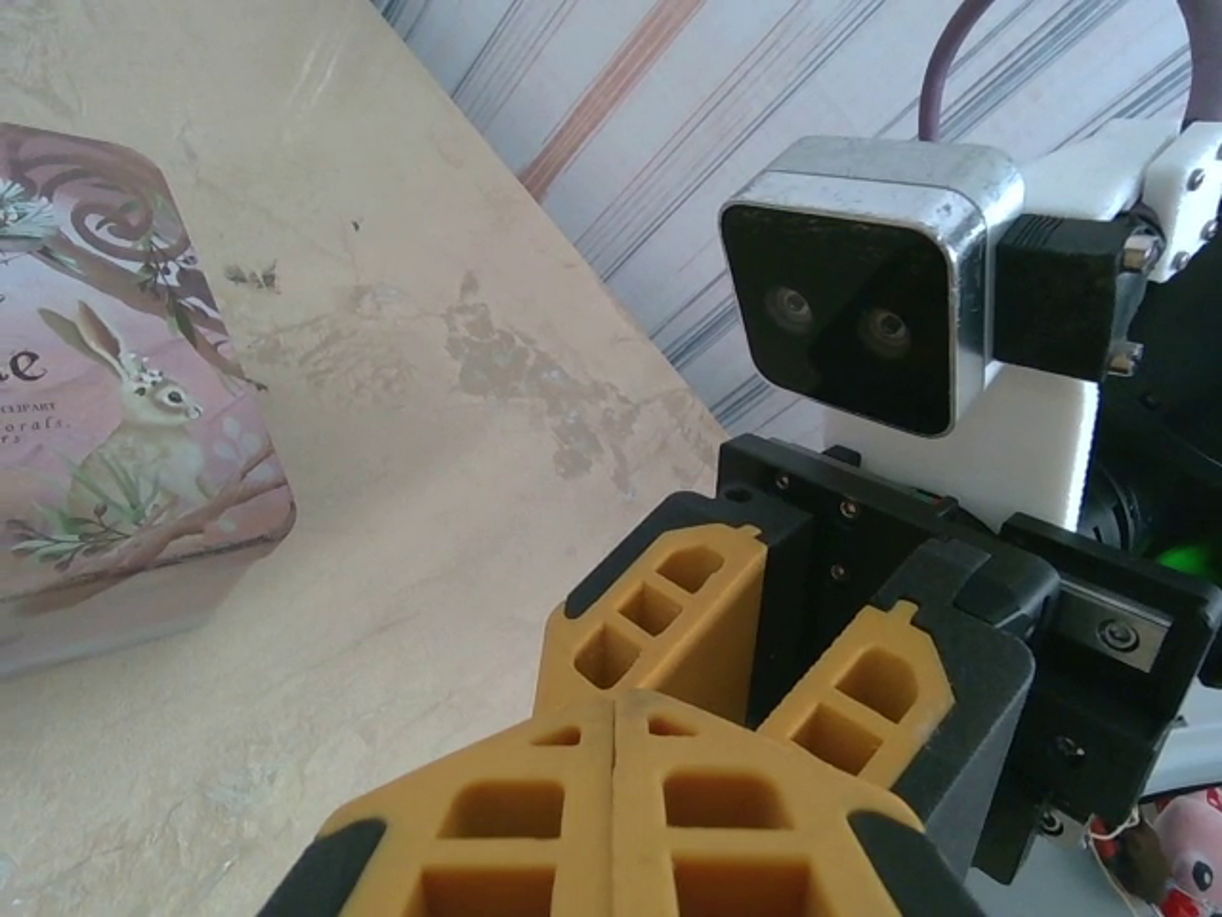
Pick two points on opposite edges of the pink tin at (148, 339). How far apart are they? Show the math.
Actual size ≈ 18.8 cm
Edge pixels: (148, 159), (148, 639)
Size in the image = 639 − 159 = 480 px
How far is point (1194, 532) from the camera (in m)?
0.18
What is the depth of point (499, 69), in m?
0.71
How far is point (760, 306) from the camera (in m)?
0.14
